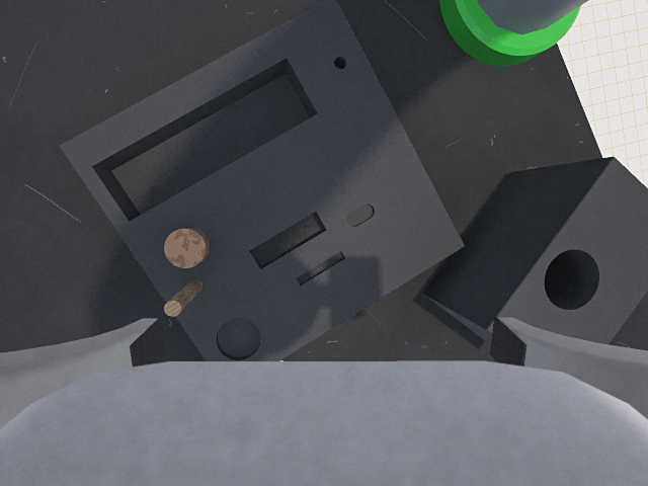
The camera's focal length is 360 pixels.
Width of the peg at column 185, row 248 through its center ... 0.02 meters
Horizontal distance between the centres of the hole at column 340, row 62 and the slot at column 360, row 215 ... 0.09 meters
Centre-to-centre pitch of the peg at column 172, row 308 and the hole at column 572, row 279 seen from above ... 0.19 meters
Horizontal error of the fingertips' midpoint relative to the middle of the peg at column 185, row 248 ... 0.06 meters
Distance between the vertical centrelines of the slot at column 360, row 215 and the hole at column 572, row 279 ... 0.10 meters
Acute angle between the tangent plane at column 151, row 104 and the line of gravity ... 90 deg
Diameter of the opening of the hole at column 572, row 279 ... 0.03 meters
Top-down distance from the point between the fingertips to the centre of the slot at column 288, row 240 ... 0.02 meters
